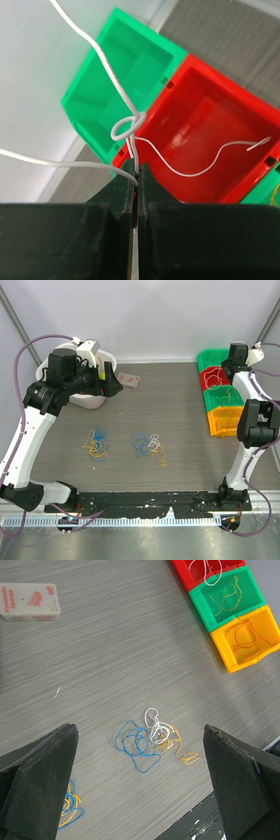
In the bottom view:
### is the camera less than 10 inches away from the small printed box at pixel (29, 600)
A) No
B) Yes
A) No

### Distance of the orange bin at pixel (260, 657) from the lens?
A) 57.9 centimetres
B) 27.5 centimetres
A) 57.9 centimetres

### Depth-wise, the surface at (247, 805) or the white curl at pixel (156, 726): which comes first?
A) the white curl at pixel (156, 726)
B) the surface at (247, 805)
B) the surface at (247, 805)

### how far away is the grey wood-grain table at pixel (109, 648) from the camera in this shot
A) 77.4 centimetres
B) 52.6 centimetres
B) 52.6 centimetres

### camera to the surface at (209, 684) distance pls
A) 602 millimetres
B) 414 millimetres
A) 602 millimetres

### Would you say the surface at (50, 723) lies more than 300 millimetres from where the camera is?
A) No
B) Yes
B) Yes

